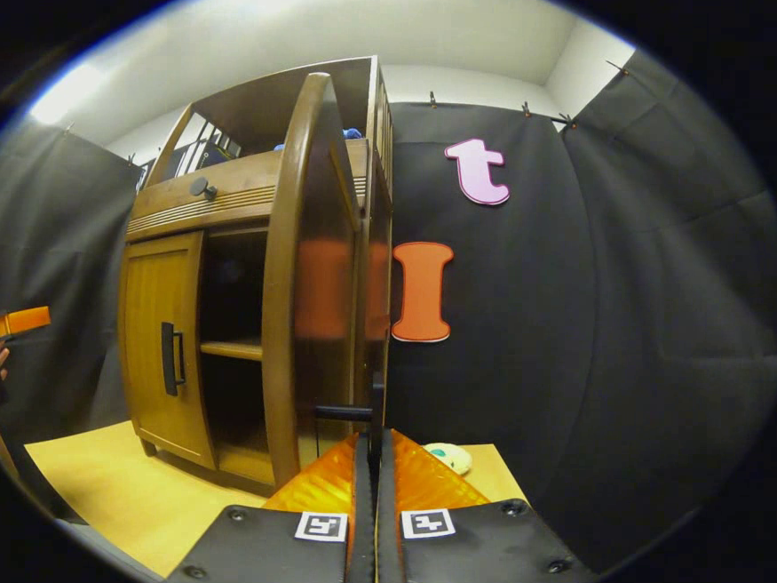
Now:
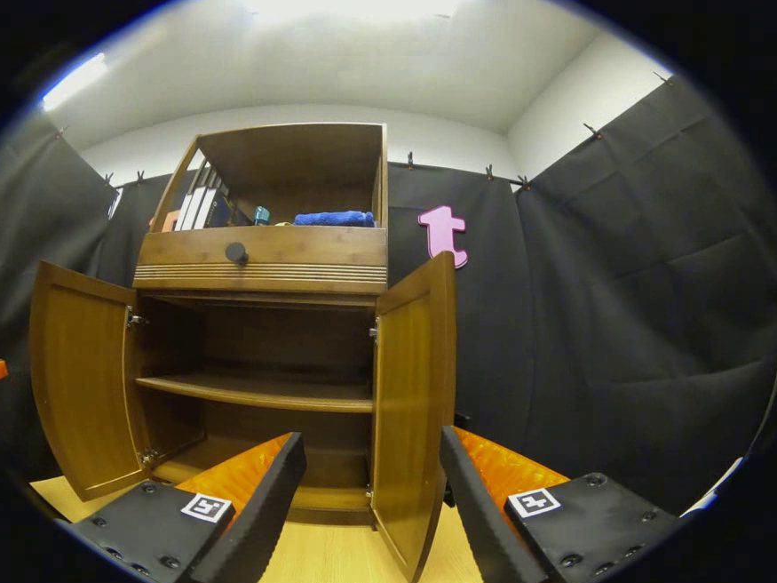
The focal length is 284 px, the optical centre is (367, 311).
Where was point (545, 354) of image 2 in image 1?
[610, 316]
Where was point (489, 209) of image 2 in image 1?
[530, 144]
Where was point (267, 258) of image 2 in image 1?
[234, 188]
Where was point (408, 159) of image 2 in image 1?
[431, 98]
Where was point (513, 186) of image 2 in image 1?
[556, 124]
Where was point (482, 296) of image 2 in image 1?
[531, 240]
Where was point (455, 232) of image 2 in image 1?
[491, 165]
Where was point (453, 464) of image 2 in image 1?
on the gripper
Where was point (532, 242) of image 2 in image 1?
[585, 180]
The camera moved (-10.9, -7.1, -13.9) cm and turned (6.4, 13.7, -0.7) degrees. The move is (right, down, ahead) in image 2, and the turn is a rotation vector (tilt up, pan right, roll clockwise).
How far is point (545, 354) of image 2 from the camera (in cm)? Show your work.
Match in image 1: (610, 316)
Lens distortion: too large to triangulate
Estimated depth ≈ 78.0 cm
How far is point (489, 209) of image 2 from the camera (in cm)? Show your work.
Match in image 1: (530, 144)
Lens distortion: too large to triangulate
Estimated depth ≈ 91.6 cm
